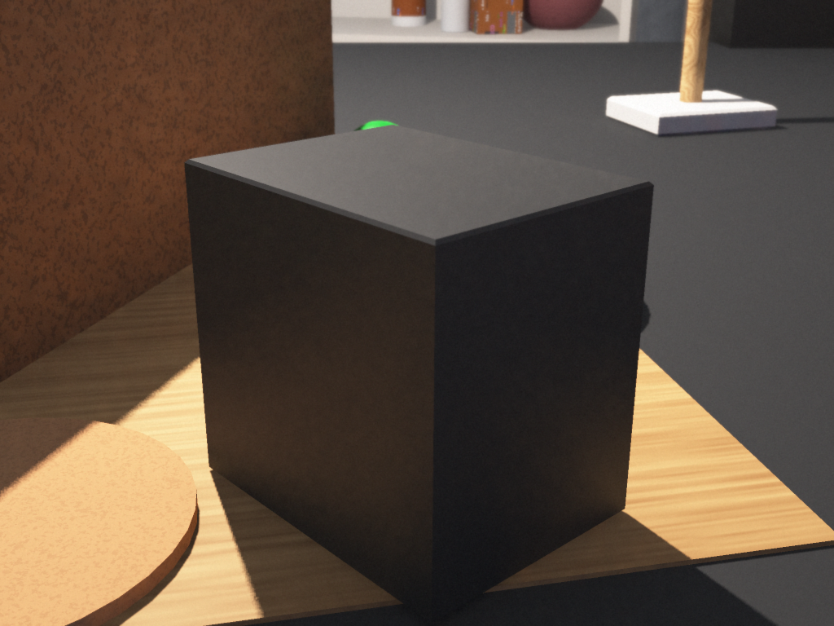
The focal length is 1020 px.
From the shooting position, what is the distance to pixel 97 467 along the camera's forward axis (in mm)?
257

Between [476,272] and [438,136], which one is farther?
[438,136]

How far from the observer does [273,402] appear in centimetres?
23.1

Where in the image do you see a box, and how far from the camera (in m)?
(420, 348), 0.187 m

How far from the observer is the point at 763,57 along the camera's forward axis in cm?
102.4

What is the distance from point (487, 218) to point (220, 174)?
67 millimetres

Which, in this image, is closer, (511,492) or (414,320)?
(414,320)

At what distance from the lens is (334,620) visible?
0.688 ft

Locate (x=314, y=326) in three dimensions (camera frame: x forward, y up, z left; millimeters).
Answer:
(211, -3, 21)

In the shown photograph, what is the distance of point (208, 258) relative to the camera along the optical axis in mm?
237

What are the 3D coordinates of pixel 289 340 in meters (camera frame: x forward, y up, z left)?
(0.219, -0.006, 0.027)

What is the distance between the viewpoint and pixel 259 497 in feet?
0.811

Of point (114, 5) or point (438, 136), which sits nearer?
point (438, 136)

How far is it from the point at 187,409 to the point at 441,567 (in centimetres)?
11.9

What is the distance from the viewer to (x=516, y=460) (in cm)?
21.0

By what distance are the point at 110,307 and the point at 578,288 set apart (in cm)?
21.1

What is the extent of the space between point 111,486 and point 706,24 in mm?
552

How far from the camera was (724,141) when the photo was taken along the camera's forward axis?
2.129 feet
